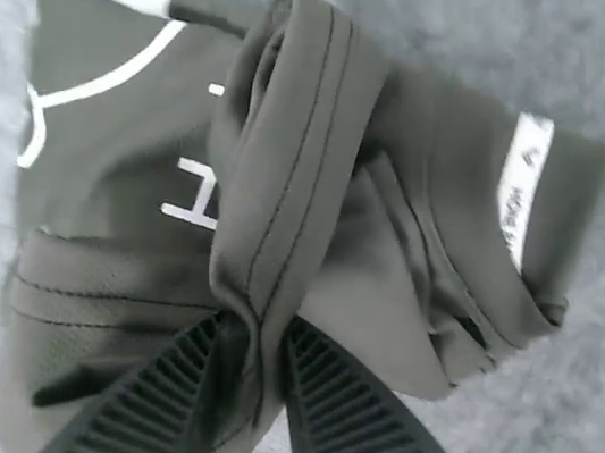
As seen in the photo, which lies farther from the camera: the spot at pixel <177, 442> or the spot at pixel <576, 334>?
The spot at pixel <576, 334> sits farther back.
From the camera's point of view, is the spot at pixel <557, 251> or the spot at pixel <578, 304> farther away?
It's the spot at pixel <578, 304>.
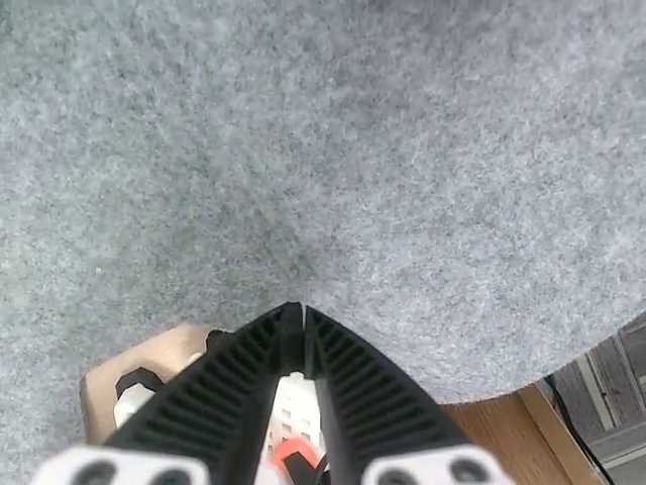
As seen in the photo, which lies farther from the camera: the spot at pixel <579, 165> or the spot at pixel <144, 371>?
The spot at pixel <144, 371> sits farther back.
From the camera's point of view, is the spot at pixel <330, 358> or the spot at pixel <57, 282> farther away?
It's the spot at pixel <57, 282>.
